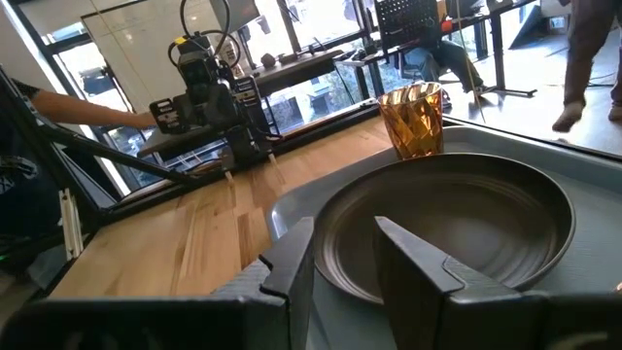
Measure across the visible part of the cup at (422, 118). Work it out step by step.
Physical span: about 8.2 cm
Edge pixels: (386, 125), (443, 115)
Apparent span = sqrt((443 - 386)^2 + (125 - 115)^2) = 58 px
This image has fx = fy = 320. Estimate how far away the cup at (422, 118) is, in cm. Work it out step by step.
Depth = focal length * physical span / apparent span = 320 * 8.2 / 58 = 45.2 cm
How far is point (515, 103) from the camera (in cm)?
268.3
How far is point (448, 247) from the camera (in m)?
0.309
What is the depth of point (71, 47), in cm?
300.7
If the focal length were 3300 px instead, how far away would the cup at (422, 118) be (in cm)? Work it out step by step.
Depth = focal length * physical span / apparent span = 3300 * 8.2 / 58 = 466.6 cm
